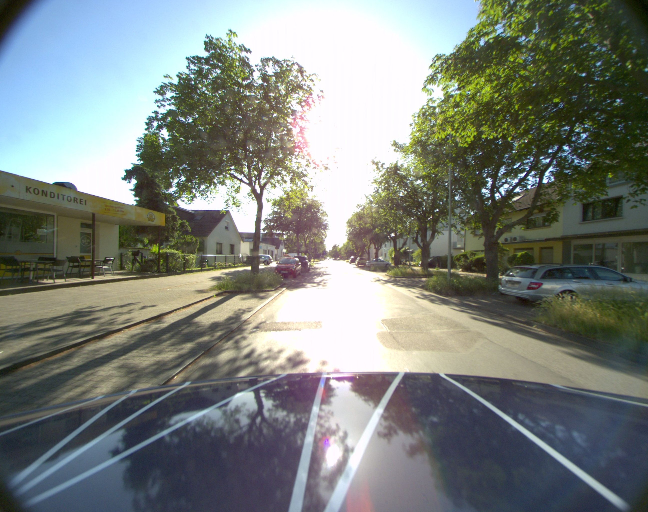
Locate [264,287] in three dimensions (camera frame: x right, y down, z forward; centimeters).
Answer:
(-282, 134, 1049)

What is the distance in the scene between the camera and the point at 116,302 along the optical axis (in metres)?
6.95

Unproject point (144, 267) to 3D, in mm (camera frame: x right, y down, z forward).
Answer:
(-9750, 503, 12248)

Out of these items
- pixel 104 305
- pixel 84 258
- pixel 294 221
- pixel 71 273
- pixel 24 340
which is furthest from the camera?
pixel 294 221

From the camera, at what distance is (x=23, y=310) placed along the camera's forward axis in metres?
5.63

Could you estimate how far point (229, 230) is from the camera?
89.0 feet

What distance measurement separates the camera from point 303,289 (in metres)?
11.5

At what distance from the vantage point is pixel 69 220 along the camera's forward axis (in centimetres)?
1029

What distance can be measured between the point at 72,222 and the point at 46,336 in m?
9.74

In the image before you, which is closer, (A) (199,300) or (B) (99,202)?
(A) (199,300)

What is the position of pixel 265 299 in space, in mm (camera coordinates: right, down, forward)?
(-2407, 1630, 9112)

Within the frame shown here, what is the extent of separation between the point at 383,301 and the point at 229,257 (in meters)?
23.4

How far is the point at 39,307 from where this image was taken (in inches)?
233

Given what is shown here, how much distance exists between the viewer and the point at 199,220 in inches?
959

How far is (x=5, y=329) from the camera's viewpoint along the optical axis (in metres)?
4.38

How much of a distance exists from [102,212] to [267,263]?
822 inches

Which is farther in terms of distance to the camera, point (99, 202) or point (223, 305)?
point (99, 202)

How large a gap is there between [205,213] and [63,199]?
18.8 m

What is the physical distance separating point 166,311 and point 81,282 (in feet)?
19.2

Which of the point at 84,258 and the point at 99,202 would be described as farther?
the point at 84,258

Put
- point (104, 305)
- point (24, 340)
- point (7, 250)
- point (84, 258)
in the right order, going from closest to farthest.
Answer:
point (24, 340) < point (104, 305) < point (7, 250) < point (84, 258)

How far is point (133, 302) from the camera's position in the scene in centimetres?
704

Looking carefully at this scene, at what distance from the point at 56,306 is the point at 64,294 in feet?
6.65
